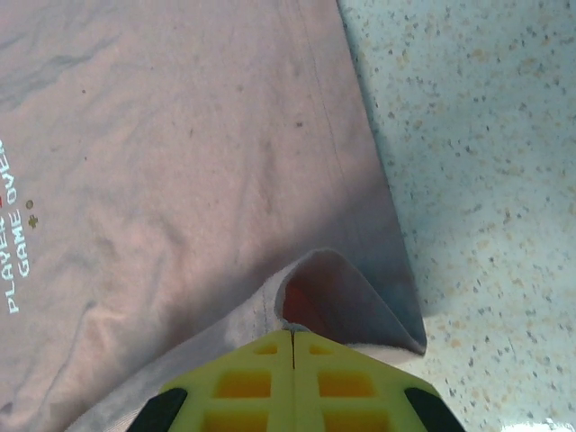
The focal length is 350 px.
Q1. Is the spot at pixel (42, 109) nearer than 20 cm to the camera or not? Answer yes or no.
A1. no

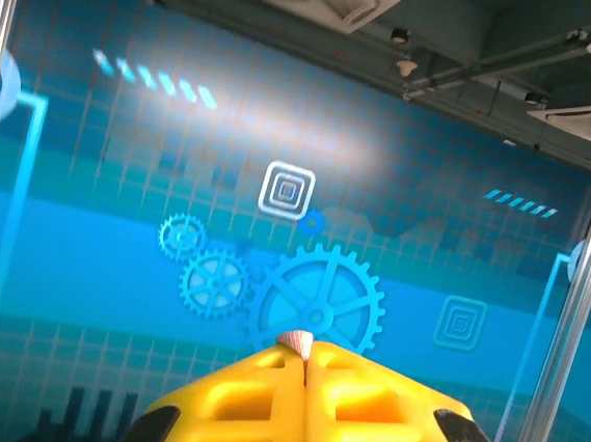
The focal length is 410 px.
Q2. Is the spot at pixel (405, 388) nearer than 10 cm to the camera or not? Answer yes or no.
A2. yes

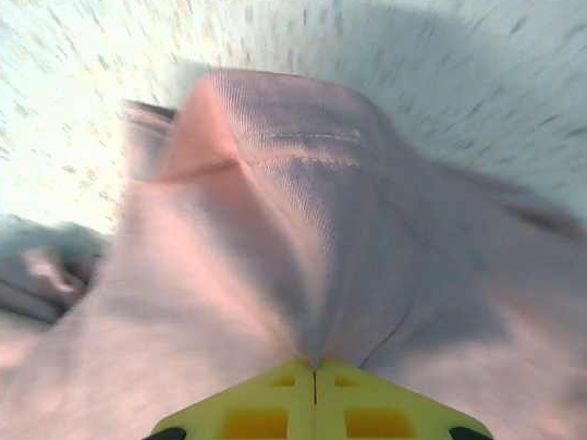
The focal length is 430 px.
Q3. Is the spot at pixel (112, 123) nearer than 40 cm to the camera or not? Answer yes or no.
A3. yes

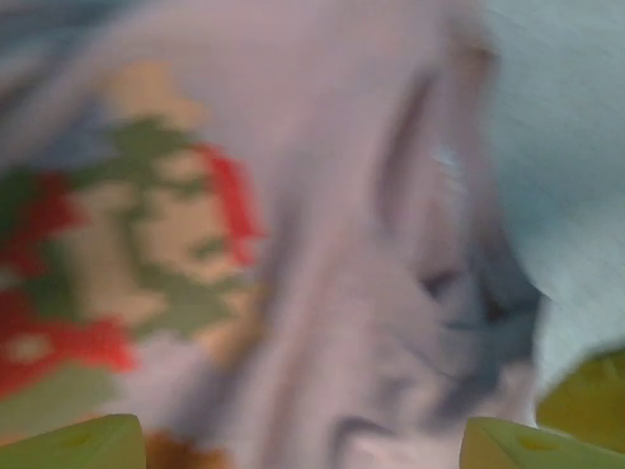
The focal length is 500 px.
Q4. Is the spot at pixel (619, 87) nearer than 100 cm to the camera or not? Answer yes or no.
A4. yes

